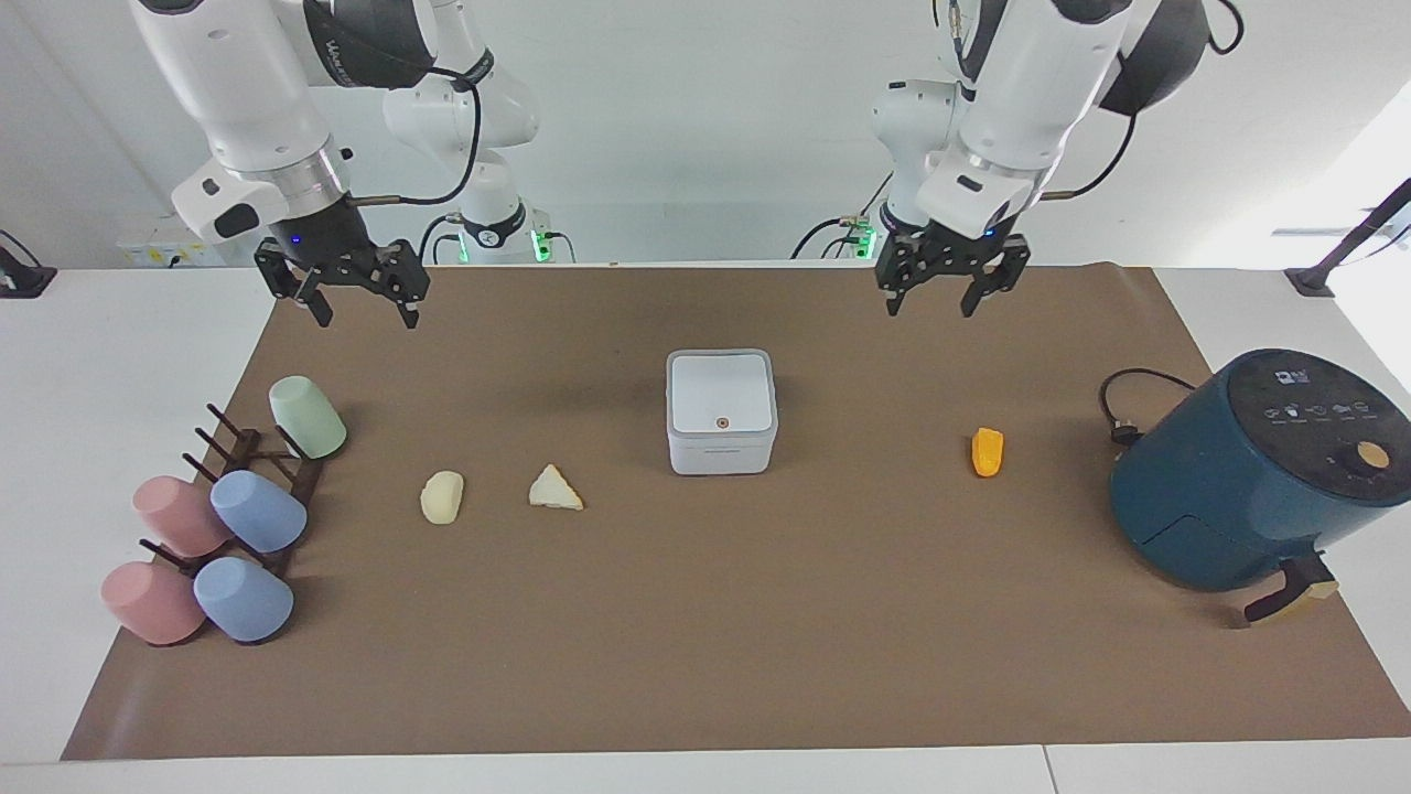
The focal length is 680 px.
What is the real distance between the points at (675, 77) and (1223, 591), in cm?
145.4
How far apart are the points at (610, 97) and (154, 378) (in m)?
1.102
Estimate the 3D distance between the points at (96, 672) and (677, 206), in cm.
155.9
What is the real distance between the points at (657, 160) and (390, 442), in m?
1.091
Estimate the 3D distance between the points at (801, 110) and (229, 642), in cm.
156.7
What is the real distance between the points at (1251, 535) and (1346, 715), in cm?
27.1
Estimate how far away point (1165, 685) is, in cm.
83.5
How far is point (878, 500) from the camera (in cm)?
97.2
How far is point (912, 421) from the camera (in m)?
1.051
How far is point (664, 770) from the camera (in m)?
0.768
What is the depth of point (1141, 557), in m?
0.923
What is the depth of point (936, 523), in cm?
95.3
